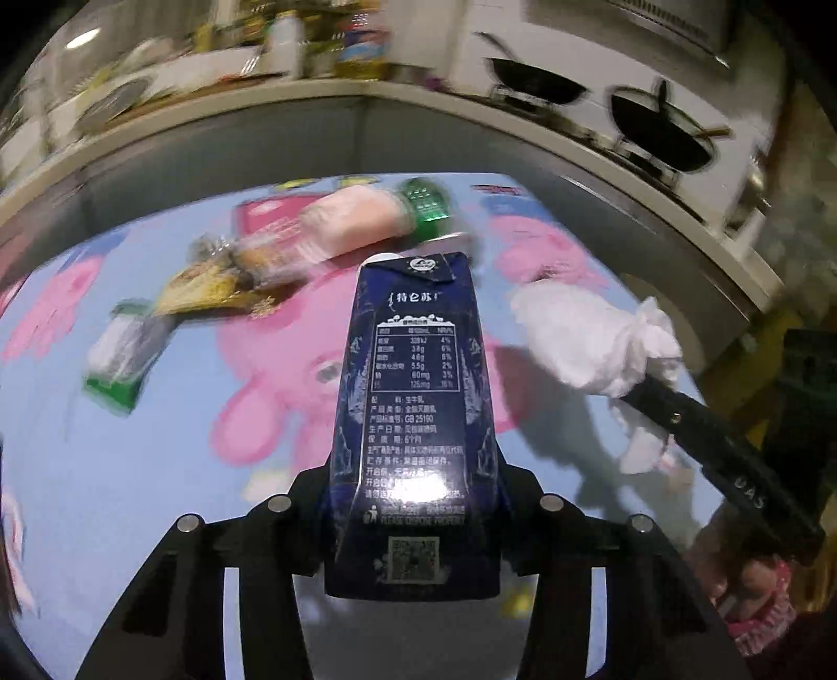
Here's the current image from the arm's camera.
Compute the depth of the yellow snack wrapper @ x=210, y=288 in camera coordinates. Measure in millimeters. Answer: 201 millimeters
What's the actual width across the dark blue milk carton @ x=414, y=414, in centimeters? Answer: 4.3 centimeters
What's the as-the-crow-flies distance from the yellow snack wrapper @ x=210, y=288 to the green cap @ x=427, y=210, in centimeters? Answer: 17.7 centimeters
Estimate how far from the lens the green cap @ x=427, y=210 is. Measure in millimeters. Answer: 231 millimeters
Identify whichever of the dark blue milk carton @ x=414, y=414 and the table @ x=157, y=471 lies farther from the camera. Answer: The table
